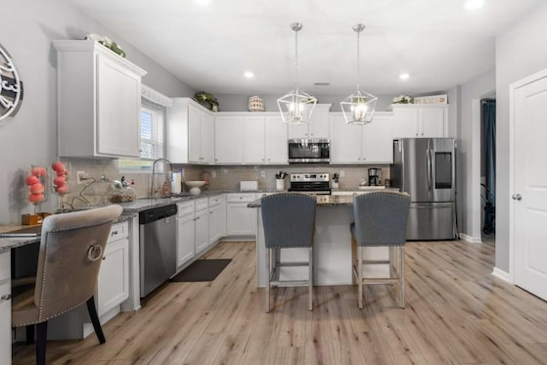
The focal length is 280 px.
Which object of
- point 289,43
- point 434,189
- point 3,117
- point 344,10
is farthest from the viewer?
point 434,189

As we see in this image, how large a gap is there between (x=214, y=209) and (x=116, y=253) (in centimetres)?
240

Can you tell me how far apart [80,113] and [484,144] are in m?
6.96

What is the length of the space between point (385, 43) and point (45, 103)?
11.7 feet

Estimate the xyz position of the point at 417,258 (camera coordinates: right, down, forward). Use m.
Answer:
(1.99, 1.05, 3.94)

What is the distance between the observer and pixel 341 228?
2.97 metres

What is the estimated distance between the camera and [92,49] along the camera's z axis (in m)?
2.40

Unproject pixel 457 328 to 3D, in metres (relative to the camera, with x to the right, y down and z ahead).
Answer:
(1.40, 1.11, 2.17)

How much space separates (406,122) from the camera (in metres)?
5.31

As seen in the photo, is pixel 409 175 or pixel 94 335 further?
pixel 409 175

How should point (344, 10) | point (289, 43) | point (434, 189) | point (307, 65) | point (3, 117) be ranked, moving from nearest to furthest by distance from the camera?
point (3, 117) → point (344, 10) → point (289, 43) → point (307, 65) → point (434, 189)

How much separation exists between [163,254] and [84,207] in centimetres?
89

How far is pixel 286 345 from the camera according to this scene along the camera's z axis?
1.99m

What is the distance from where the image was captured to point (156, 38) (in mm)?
3307

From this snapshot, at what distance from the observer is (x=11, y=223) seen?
2067 mm

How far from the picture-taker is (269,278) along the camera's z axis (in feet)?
8.01

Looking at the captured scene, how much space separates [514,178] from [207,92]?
16.1ft

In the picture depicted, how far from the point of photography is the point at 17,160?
6.94ft

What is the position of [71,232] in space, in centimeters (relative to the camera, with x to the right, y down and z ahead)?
(-111, 27, 156)

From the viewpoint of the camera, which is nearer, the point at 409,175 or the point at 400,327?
the point at 400,327

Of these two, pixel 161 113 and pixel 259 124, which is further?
pixel 259 124

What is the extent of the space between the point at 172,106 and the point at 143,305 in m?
2.96

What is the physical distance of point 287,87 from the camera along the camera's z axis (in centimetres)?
526
